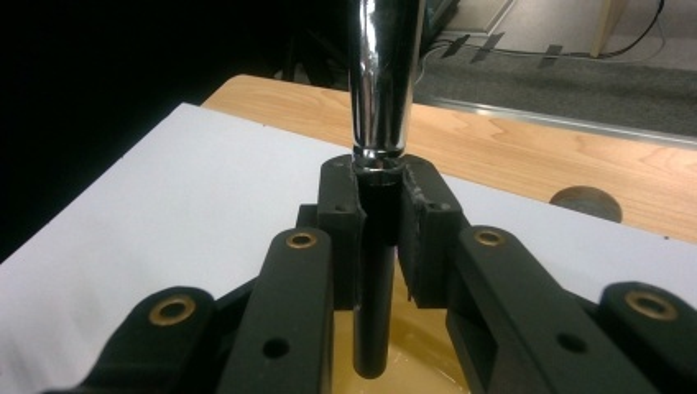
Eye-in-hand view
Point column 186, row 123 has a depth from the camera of 517 millimetres.
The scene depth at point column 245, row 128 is 462 millimetres.
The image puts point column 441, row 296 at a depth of 83 millimetres.
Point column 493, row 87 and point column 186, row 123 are 1165 millimetres apart.
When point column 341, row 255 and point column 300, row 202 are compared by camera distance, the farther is point column 300, row 202.
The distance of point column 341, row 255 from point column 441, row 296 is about 25 millimetres.
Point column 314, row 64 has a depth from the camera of 1468 millimetres.
